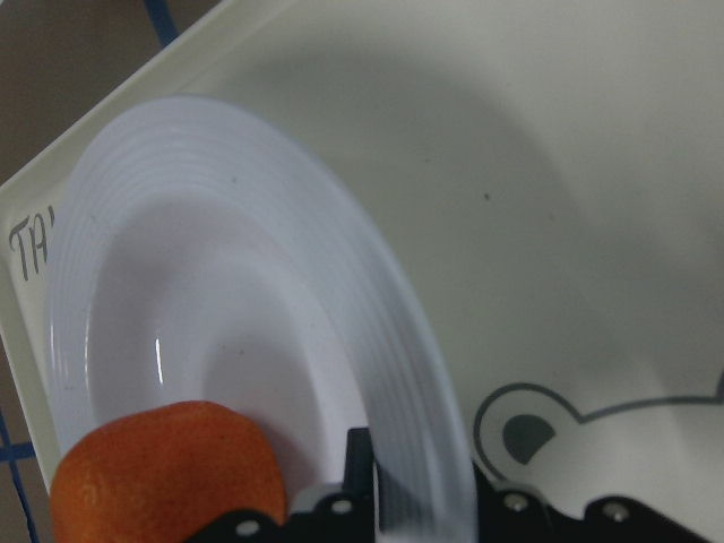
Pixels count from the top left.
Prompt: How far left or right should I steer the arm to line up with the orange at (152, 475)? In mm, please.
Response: 79 mm to the left.

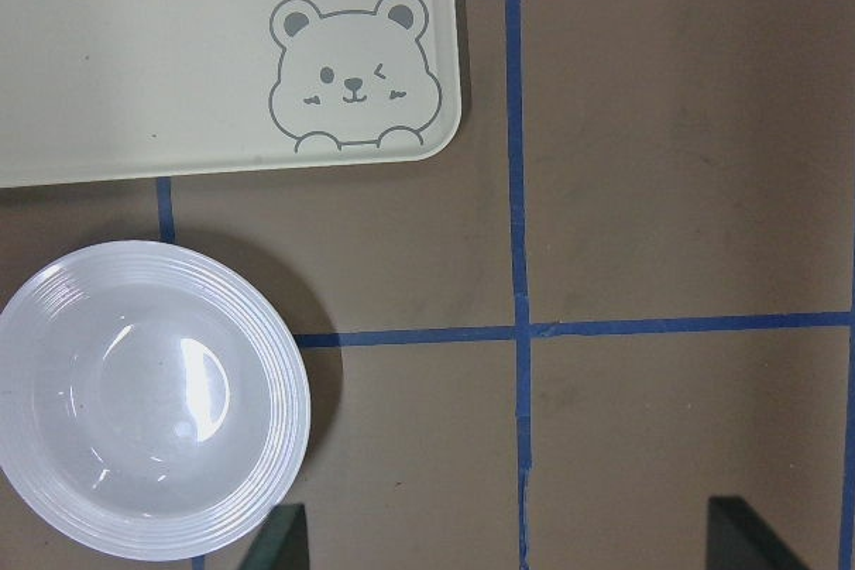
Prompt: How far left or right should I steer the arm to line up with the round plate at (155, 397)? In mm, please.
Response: 227 mm to the left.

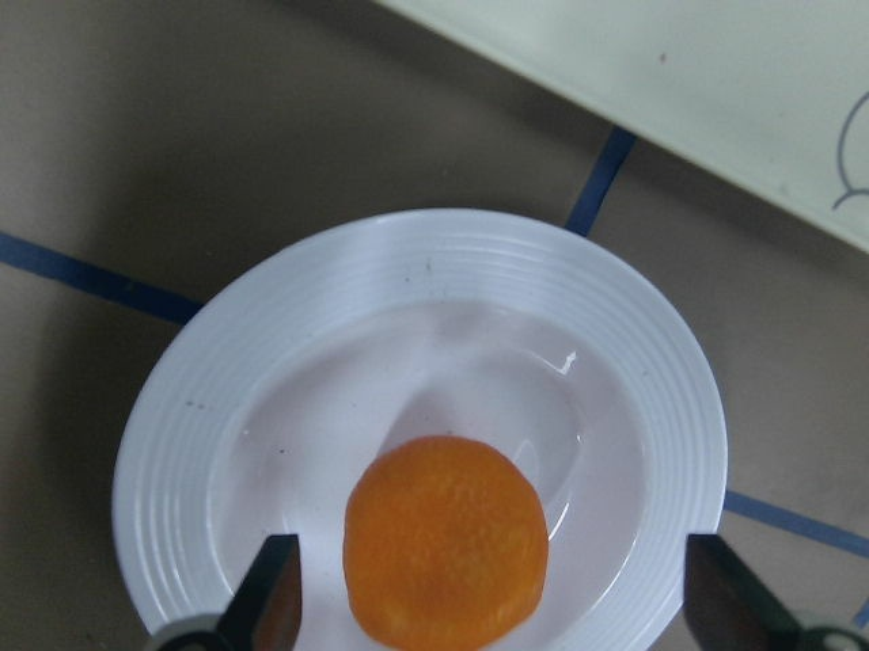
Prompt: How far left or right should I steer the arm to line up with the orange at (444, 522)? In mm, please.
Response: 11 mm to the left.

